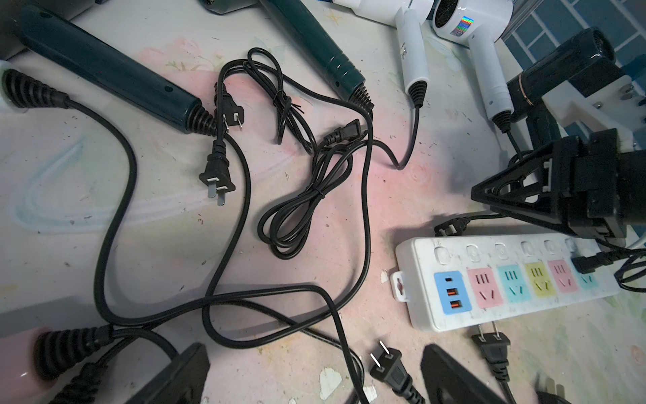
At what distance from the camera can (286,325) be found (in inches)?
7.14

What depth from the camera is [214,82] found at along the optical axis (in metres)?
0.236

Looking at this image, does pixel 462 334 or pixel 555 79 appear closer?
pixel 462 334

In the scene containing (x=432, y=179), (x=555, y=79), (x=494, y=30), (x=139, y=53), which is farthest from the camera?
(x=494, y=30)

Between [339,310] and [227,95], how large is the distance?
21.5 cm

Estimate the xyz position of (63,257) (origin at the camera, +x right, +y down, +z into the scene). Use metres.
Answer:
(-0.172, 0.027, 0.153)

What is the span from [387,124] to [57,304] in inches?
13.39

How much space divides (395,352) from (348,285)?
62 mm

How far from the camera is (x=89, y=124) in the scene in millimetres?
186

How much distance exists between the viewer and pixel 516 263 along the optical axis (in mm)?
234

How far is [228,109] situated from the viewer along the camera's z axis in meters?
0.214

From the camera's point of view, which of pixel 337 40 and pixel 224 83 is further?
pixel 337 40

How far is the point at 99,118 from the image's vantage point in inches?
7.27

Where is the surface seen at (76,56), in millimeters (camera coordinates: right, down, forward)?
(-180, -112, 170)

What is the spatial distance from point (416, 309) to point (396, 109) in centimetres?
24.0

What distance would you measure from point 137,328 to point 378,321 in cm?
18.3

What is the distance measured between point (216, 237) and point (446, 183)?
10.90 inches

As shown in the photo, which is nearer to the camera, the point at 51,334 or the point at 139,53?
the point at 51,334

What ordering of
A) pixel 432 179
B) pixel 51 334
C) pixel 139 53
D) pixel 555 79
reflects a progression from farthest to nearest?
pixel 555 79
pixel 432 179
pixel 139 53
pixel 51 334

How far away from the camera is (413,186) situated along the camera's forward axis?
272mm

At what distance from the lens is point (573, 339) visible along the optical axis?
0.890 ft

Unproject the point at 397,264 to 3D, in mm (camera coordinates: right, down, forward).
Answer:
(82, 48, 230)

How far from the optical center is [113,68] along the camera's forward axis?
17.5 centimetres
